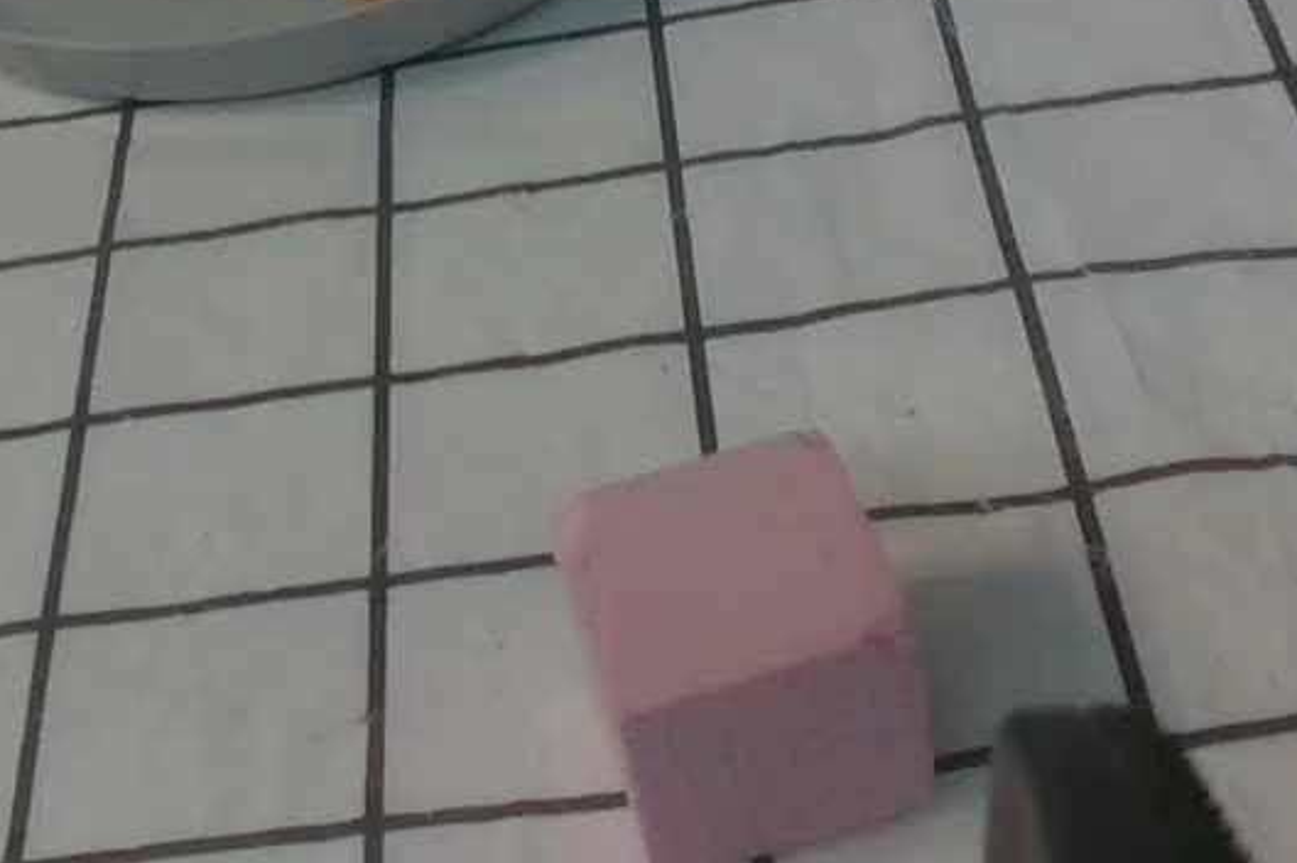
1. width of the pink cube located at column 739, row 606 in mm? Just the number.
36
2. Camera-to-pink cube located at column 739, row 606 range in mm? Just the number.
254
